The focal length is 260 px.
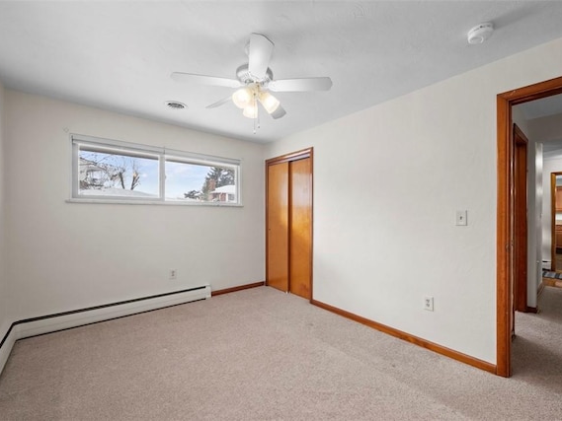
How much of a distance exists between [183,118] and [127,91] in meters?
0.75

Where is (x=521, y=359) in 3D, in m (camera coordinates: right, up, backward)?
(1.96, -1.21, -1.99)

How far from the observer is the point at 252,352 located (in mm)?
2196

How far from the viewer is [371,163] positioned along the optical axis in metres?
2.70

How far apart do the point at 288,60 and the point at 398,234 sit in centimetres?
181

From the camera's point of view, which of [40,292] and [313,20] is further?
[40,292]

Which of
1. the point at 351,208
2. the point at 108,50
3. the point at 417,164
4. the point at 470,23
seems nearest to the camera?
the point at 470,23

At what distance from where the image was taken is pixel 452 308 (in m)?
2.06

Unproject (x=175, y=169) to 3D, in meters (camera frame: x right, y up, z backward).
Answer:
(-1.42, 0.56, -3.52)

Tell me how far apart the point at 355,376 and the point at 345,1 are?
94.3 inches

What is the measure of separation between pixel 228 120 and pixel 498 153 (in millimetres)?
2712

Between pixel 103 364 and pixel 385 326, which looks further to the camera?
pixel 385 326

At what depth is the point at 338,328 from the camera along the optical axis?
8.63 ft

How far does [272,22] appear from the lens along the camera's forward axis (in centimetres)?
150

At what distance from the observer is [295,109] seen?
110 inches

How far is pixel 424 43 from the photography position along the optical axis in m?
1.66

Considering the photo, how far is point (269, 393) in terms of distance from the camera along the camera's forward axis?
5.55ft

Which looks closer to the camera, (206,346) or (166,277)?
(206,346)

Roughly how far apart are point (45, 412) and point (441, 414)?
2.35 metres

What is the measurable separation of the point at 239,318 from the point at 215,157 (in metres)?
2.24

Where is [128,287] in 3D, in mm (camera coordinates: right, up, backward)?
(-1785, -907, -3087)

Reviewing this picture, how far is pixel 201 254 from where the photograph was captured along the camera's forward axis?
144 inches

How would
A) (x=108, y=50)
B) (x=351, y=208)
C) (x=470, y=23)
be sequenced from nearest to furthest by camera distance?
(x=470, y=23), (x=108, y=50), (x=351, y=208)
